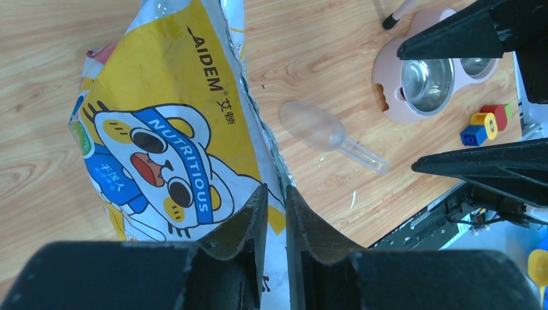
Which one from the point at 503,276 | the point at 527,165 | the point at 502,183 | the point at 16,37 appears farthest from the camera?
the point at 16,37

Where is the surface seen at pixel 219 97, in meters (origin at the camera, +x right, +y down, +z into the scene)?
(-0.034, -0.035, 0.160)

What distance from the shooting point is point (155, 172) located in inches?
8.53

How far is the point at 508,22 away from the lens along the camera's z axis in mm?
148

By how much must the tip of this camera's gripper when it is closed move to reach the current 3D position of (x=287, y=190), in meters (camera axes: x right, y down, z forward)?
(0.005, -0.002, -0.016)

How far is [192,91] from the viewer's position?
16.6cm

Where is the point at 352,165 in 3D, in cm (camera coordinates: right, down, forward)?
(13.4, 1.4, 51.1)

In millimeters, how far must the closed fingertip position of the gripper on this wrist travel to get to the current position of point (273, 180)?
6

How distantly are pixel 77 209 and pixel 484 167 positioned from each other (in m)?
0.416

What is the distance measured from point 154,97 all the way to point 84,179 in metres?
0.247

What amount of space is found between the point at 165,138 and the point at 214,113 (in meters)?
0.049

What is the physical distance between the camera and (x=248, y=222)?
93 mm

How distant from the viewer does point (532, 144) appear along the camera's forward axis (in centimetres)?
12.1

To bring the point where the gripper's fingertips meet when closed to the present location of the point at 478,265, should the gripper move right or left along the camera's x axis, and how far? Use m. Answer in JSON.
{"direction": "right", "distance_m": 0.026}

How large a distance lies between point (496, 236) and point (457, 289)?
914 millimetres

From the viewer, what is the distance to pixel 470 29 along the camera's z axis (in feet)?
0.500

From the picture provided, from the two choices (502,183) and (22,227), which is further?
(22,227)

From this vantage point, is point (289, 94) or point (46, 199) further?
point (289, 94)

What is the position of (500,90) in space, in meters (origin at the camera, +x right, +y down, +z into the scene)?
(0.532, -0.161, 0.663)

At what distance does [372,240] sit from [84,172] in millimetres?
500

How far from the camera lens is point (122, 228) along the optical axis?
10.77 inches

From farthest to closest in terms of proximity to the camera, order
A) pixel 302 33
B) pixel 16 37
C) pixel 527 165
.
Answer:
1. pixel 302 33
2. pixel 16 37
3. pixel 527 165

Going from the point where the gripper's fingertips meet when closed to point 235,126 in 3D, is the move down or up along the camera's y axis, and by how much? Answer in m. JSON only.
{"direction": "up", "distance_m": 0.036}

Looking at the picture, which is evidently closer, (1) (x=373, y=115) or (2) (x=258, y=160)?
(2) (x=258, y=160)

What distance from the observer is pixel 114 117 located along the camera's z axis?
7.39 inches

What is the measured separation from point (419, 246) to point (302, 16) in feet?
1.736

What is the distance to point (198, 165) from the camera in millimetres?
195
